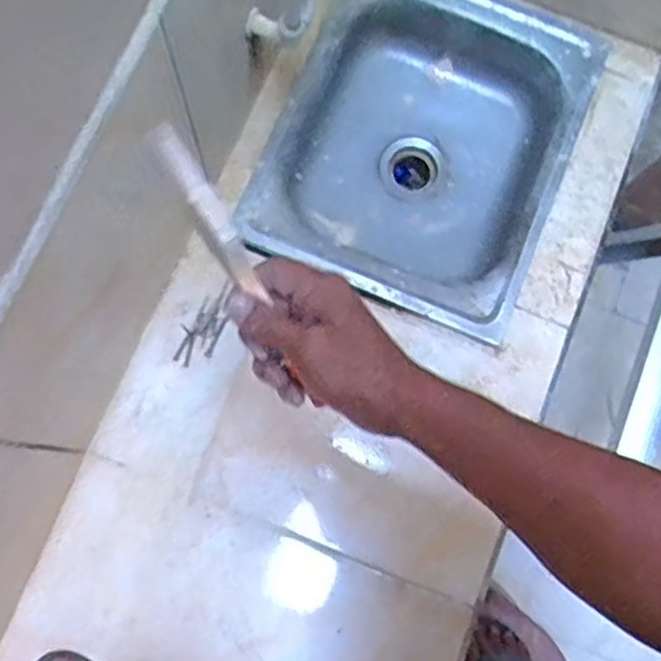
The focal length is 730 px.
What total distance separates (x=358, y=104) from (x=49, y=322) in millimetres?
662

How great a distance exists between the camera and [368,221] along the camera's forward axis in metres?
1.149

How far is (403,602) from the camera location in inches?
36.73

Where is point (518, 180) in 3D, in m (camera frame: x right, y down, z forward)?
(0.292, -0.234, 1.132)

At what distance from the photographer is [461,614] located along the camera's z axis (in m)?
0.928

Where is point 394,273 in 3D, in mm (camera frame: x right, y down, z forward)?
(90, -79, 1014)

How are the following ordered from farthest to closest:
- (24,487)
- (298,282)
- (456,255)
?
(456,255) → (24,487) → (298,282)

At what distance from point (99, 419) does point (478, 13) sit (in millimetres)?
800

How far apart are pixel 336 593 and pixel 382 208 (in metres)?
0.586

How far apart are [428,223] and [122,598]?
0.700m

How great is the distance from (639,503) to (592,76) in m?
0.859

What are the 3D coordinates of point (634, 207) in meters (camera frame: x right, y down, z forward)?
(0.729, -0.295, 1.746)

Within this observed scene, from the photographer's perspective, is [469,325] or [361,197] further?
[361,197]

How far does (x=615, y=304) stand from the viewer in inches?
71.36

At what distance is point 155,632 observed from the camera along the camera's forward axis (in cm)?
90.0

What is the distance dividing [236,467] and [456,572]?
315mm

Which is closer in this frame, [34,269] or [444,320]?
[34,269]

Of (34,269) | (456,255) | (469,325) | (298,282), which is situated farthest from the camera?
(456,255)

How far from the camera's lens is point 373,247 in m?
1.137

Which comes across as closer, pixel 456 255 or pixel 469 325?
pixel 469 325

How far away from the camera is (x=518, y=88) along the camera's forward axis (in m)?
1.138

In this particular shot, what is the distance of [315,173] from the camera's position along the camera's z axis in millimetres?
1122

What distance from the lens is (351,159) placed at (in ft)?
3.799
